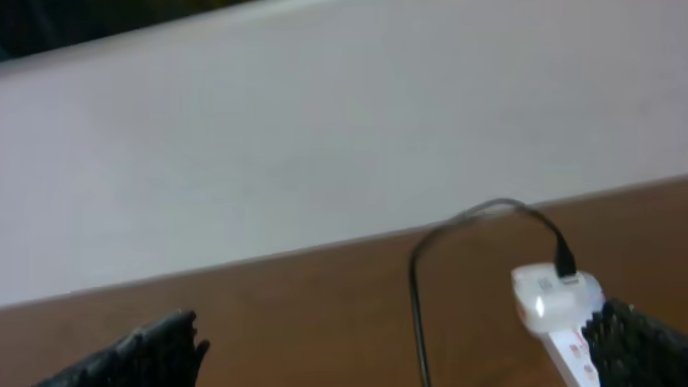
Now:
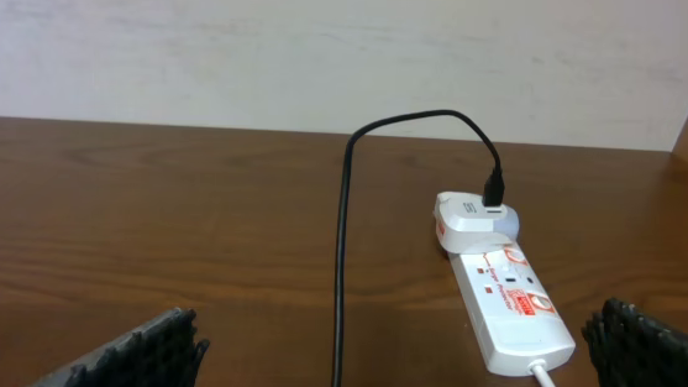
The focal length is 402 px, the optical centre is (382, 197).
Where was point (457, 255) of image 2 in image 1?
[546, 334]
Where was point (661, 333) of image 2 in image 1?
on the gripper
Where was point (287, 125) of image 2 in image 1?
[358, 235]
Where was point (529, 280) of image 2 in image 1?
hidden
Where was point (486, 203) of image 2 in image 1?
[560, 275]
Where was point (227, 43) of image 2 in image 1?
[294, 180]
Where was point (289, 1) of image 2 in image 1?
[338, 132]
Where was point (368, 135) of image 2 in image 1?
[434, 226]
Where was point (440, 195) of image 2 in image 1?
[514, 274]
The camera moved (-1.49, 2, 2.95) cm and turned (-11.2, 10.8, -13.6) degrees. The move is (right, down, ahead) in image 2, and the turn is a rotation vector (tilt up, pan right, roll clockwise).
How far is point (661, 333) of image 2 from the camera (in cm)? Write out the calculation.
In image 1: it moves with the camera, so can't triangulate
Depth ~ 7.1 cm
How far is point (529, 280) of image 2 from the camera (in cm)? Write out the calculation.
In image 1: hidden, so can't triangulate
Depth ~ 32.8 cm
